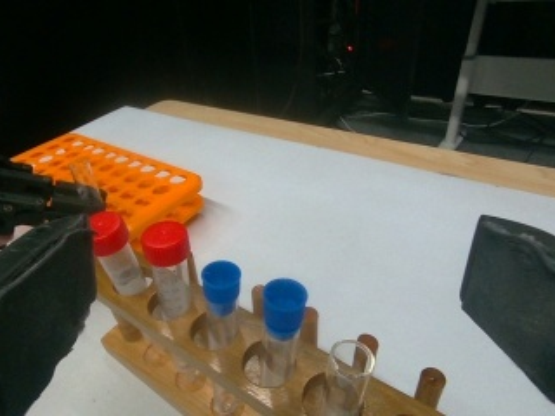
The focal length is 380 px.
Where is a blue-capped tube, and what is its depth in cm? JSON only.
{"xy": [283, 293], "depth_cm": 14.1}
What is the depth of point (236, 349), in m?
0.166
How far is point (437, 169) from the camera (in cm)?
45.3
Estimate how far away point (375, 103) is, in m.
2.150
